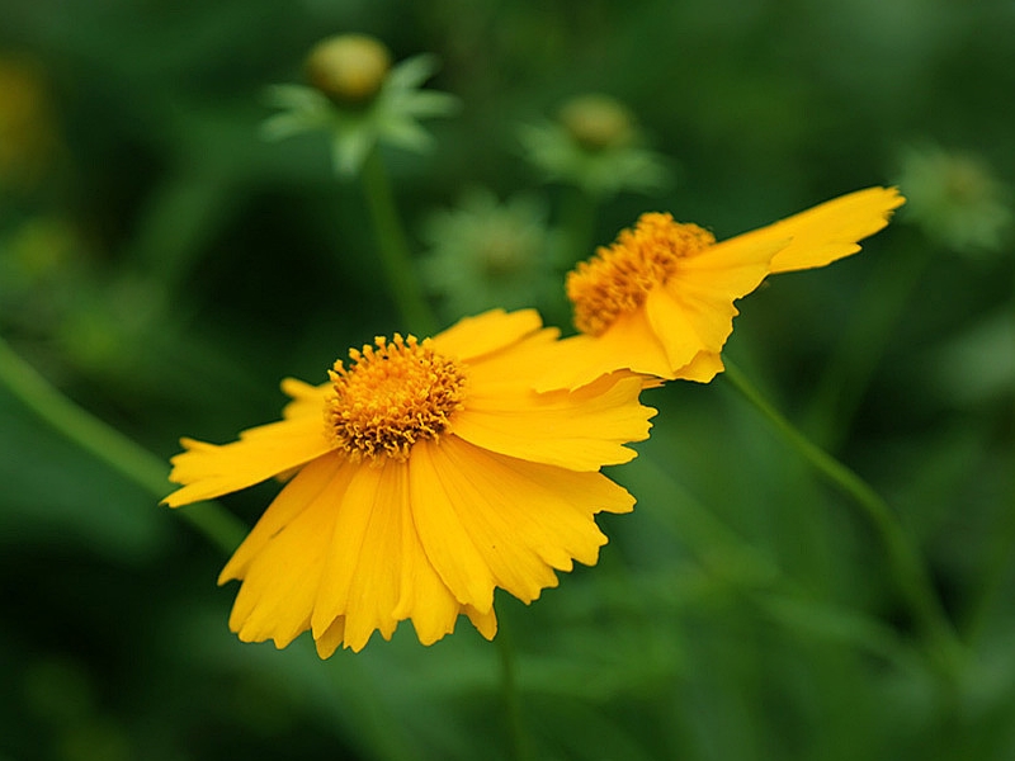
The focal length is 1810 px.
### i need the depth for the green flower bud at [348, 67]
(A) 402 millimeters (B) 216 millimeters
B

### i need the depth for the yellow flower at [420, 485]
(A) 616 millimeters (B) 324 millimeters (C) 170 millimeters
C

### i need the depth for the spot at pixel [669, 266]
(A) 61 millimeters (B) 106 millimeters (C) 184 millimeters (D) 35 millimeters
C

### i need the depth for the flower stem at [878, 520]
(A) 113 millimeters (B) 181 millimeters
B

